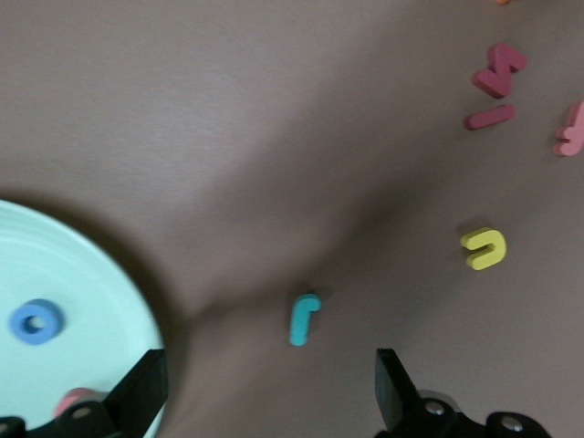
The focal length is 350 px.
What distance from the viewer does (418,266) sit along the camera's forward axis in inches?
8.93

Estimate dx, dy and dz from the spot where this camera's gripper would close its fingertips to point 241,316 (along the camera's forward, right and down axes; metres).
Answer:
(0.057, -0.023, -0.004)

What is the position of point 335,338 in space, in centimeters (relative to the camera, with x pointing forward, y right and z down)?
(23.1, 2.6, 7.6)

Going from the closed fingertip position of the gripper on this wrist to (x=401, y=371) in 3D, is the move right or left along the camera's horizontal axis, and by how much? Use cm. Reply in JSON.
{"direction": "right", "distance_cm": 4.9}

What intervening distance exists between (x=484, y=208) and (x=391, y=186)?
6.3cm

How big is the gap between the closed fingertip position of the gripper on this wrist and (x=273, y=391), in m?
0.085

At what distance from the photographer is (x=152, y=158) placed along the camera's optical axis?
199 mm

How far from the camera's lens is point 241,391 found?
0.231m

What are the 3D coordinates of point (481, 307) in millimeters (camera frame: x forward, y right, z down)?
(237, 126, 57)

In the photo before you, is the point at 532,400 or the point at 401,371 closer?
the point at 401,371

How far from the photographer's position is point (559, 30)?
0.680 feet

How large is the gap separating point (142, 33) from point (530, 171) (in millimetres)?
243

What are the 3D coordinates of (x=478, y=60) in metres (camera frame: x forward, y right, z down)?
(0.206, 0.108, -0.095)

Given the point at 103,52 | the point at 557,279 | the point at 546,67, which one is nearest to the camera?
the point at 103,52

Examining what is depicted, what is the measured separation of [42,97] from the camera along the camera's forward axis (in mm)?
188

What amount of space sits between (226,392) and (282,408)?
0.128 feet

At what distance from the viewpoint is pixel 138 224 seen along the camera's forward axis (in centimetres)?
20.4

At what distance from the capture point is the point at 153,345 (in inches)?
7.57

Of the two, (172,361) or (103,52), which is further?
(172,361)

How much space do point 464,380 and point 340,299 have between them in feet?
0.364

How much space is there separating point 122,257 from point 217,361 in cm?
8.8

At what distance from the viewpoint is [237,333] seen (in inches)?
8.78

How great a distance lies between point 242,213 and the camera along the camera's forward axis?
0.209m

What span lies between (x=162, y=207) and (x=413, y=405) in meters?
0.162

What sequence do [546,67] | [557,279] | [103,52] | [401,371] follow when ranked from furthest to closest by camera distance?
[557,279] > [546,67] > [103,52] > [401,371]

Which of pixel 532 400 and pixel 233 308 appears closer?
pixel 233 308

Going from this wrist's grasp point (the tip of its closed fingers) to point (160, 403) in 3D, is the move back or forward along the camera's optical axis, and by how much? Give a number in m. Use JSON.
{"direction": "back", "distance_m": 0.023}
